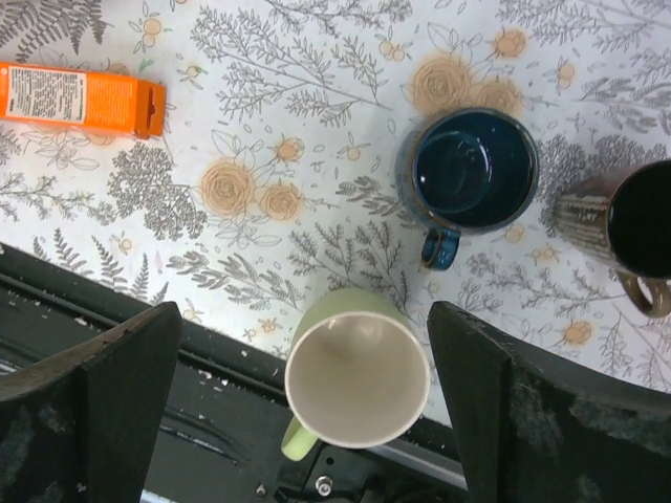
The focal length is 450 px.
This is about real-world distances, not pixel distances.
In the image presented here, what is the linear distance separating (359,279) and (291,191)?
0.084m

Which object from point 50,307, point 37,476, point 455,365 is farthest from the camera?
point 50,307

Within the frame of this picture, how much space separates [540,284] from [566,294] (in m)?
0.022

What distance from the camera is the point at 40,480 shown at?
2.73 inches

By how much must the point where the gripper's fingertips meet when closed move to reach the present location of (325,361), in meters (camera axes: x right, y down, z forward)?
(0.003, 0.059, 0.176)

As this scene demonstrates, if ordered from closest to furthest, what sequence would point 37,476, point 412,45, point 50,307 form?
point 37,476 < point 412,45 < point 50,307

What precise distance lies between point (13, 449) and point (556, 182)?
358 millimetres

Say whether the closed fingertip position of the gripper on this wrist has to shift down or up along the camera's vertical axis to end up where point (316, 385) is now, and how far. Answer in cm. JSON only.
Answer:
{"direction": "down", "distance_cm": 6.6}

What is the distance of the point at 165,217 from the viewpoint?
341 millimetres

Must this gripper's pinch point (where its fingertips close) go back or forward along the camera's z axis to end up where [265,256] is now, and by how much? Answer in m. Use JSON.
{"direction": "forward", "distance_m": 0.198}

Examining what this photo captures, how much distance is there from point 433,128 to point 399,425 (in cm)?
17.4

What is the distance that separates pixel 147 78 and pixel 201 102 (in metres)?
0.044

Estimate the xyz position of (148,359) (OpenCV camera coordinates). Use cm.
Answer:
(-5.0, 2.9, 11.8)

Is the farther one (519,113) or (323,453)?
(323,453)

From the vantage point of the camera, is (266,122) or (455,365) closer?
(455,365)

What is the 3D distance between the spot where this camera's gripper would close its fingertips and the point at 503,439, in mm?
72

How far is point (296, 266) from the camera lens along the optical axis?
34.8 centimetres

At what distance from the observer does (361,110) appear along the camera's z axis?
1.092 feet

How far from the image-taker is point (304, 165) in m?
0.337

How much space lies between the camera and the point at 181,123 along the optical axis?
0.331 m

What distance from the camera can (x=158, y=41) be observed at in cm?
32.3

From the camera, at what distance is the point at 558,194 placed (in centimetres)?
34.4

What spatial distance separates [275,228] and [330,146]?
0.074m

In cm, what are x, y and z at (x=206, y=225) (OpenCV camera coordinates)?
(-9.9, -2.0, 34.2)

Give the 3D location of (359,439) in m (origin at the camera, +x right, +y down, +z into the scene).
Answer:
(0.013, 0.105, 0.253)

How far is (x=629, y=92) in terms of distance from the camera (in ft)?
1.097

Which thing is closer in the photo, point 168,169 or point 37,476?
point 37,476
